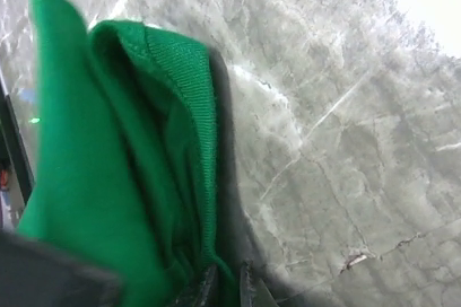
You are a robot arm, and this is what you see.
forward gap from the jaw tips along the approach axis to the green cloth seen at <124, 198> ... 21 millimetres.
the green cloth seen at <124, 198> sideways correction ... Left: 36 millimetres.
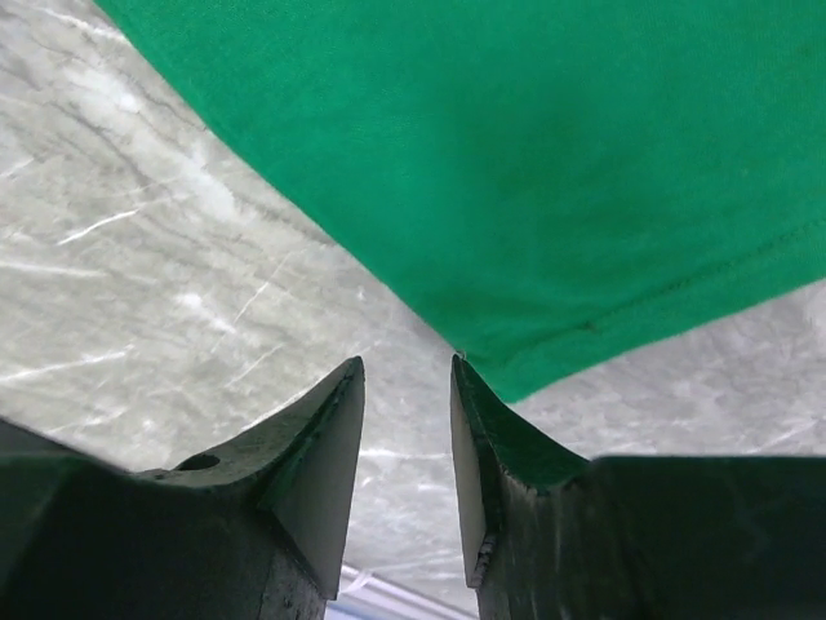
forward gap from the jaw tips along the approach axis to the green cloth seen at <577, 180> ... 28 millimetres.
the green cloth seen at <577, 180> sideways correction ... Right: 45 millimetres.
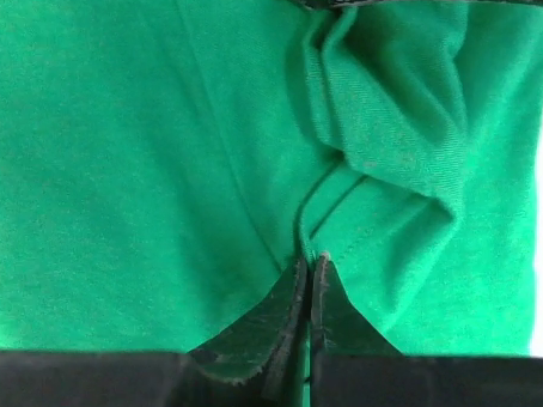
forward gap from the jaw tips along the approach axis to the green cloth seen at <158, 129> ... 19 millimetres.
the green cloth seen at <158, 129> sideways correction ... Left: 42 millimetres.
